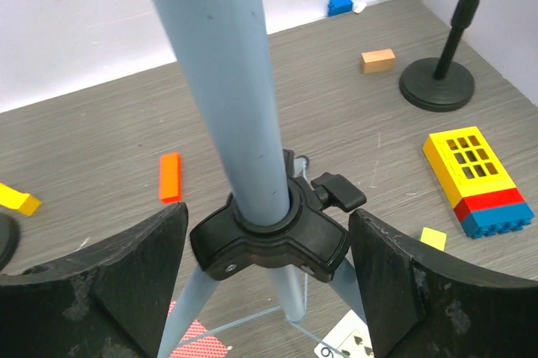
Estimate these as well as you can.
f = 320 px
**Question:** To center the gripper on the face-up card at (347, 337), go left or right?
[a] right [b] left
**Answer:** [a]

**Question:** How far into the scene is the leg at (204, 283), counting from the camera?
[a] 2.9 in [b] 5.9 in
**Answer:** [b]

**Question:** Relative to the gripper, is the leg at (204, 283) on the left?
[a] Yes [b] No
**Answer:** [a]

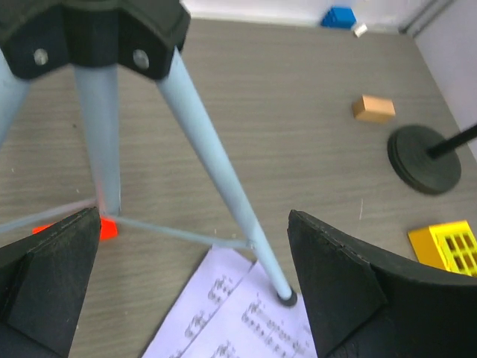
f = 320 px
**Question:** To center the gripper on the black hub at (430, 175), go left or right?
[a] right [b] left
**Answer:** [a]

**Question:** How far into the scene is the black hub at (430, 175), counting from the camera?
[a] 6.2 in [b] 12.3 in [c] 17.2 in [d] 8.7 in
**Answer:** [c]

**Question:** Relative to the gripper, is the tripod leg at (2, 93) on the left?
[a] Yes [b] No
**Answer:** [a]

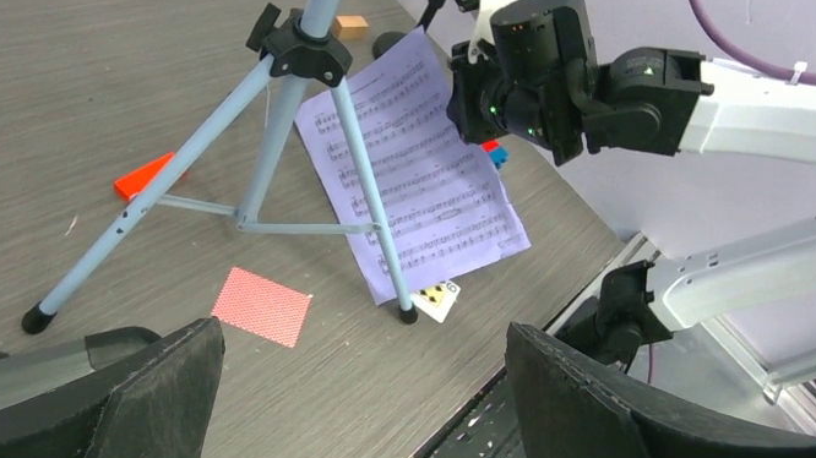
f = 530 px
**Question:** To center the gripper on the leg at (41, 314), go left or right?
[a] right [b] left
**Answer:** [b]

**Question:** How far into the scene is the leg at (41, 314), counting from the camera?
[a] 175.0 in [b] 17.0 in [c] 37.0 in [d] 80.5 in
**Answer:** [b]

